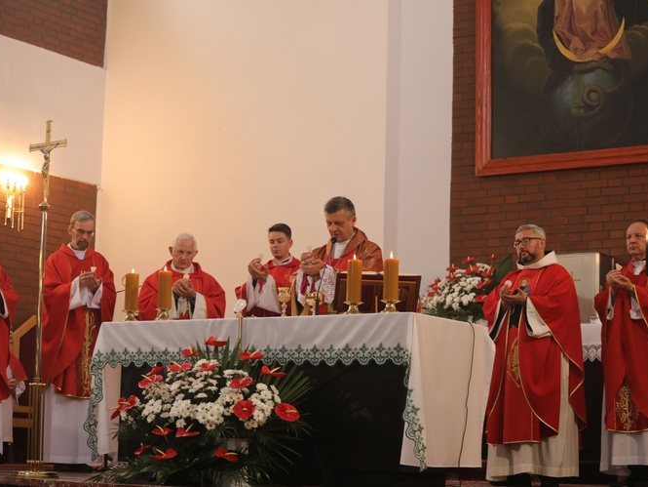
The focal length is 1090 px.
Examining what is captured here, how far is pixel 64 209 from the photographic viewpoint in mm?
12605

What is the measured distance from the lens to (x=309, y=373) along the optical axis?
6.54m

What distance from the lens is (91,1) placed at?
13334 mm

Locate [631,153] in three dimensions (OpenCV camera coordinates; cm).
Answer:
(289, -84, 1024)

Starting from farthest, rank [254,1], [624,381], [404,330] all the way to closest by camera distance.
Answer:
1. [254,1]
2. [624,381]
3. [404,330]

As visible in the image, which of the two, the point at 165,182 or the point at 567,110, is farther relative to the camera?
the point at 165,182

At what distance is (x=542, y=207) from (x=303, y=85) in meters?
3.06

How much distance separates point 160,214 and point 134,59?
1986 millimetres

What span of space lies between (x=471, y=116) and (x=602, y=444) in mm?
4087

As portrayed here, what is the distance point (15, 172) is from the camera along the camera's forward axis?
1202 cm

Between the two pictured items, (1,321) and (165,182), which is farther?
(165,182)

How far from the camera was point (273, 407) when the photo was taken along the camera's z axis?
6.18m

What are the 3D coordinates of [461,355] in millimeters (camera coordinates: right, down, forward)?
(818, 667, 6487)

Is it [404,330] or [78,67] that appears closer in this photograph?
[404,330]

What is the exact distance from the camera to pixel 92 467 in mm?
9710

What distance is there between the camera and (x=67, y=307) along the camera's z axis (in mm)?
9668

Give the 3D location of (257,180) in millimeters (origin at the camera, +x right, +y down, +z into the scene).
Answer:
(-741, -708, 12156)

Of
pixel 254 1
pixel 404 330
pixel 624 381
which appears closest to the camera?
pixel 404 330

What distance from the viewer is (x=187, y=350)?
21.5 ft

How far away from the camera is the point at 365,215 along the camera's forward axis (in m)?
11.3

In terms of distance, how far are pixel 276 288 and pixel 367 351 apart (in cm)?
184

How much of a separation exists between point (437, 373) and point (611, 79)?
5269 millimetres

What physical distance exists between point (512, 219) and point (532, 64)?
1556mm
